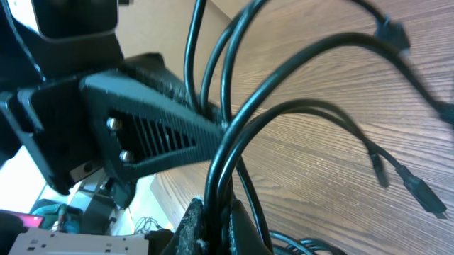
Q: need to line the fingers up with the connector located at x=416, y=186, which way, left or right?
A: right
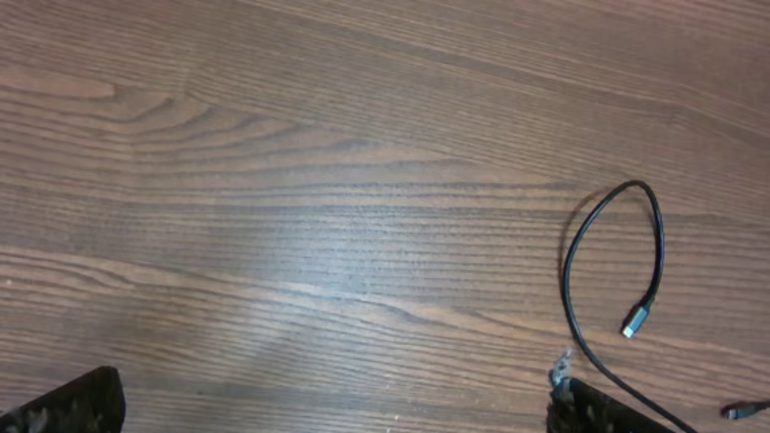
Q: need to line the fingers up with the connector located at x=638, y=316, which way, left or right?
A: right
